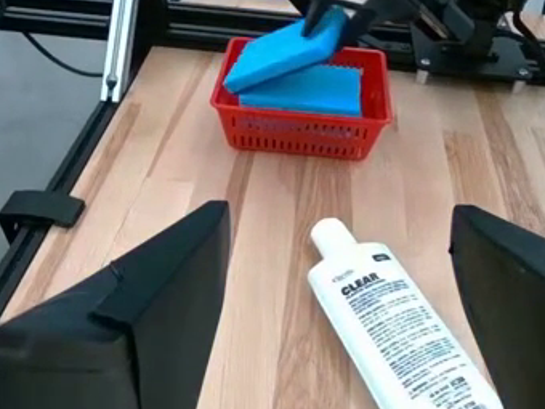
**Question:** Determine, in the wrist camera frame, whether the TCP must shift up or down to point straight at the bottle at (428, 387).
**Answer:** Down

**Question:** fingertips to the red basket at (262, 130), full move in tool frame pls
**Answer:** 4 cm left, 10 cm down, 33 cm forward

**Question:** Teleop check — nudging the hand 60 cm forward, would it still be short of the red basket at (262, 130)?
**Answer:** No

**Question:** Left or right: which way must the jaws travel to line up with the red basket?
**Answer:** Left

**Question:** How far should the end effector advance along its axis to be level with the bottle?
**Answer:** ~13 cm

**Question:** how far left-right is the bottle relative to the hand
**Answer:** 7 cm right

